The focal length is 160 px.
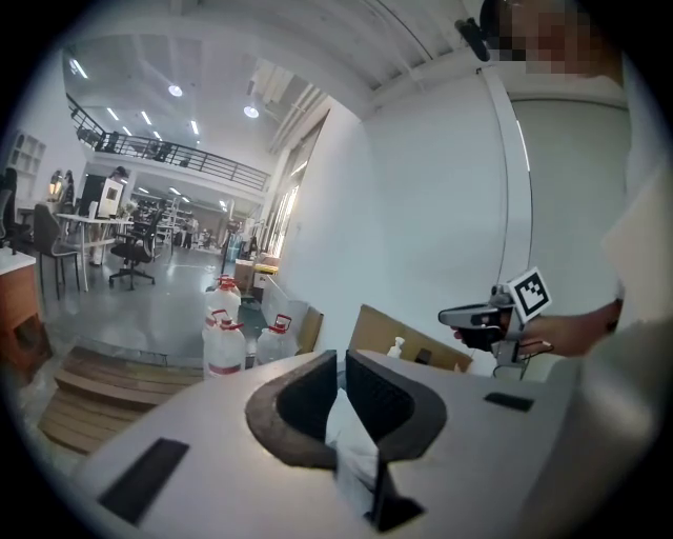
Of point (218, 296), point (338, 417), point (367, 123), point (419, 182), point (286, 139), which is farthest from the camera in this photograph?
point (286, 139)

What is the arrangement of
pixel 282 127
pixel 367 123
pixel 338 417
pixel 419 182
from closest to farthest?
pixel 338 417, pixel 419 182, pixel 367 123, pixel 282 127

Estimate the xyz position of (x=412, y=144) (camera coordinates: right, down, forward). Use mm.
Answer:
(477, -798, 812)

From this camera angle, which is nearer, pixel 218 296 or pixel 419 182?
pixel 419 182

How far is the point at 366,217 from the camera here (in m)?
1.051

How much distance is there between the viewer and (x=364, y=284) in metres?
0.971

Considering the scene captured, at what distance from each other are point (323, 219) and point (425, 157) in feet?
3.348

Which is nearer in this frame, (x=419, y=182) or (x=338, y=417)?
(x=338, y=417)

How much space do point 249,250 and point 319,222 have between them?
4239 millimetres

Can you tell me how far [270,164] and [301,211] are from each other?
5331 millimetres

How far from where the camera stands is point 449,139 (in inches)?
24.50

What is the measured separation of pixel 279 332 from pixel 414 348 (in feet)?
2.630

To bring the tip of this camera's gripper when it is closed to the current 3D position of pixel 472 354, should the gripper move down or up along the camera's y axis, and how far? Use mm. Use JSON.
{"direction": "down", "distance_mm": 272}

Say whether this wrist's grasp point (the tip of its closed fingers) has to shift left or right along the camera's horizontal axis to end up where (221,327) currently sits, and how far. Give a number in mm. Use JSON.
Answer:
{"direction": "left", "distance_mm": 694}

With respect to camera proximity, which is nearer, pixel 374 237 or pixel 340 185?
pixel 374 237

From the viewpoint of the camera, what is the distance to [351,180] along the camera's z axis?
49.52 inches

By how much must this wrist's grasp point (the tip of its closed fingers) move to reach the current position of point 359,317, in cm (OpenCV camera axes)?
(11.9, 23.9, 82.6)

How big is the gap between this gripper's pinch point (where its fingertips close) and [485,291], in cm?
65.9

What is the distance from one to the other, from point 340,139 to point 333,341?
6.958ft

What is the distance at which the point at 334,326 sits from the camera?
3.667ft

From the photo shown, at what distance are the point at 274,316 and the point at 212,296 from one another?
25.64 inches

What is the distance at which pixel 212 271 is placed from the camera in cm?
301.7

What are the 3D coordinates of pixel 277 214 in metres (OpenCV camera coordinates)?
(-1.745, -1.571, 4.256)

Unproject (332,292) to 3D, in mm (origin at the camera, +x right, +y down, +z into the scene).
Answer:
(-41, 176, 1203)

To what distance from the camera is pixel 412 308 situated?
70.3 centimetres

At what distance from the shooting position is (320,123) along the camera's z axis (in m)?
3.456

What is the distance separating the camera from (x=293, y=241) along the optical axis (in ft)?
6.640
